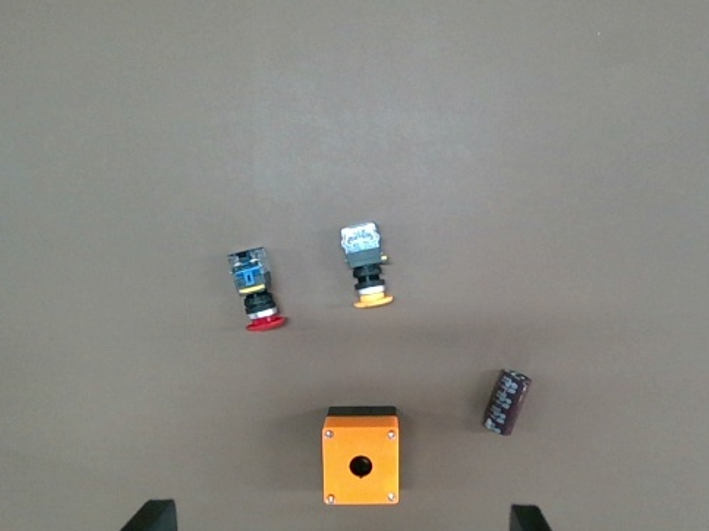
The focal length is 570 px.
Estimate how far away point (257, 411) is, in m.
0.594
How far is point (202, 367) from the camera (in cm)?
58.5
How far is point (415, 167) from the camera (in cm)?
55.4
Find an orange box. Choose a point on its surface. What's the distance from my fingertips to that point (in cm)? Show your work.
Where the fingertips would meet: at (348, 518), depth ~ 16.4 cm
Orange box: at (361, 435), depth ~ 53.8 cm
Forward = object depth - fingertip depth = 53.8 - 16.4 = 37.4 cm
Right of the fingertips ~ -1.3 cm
Down from the fingertips ~ 5.7 cm
Total distance = sqrt(forward**2 + right**2 + down**2) = sqrt(37.4**2 + (-1.3)**2 + 5.7**2) = 37.9 cm
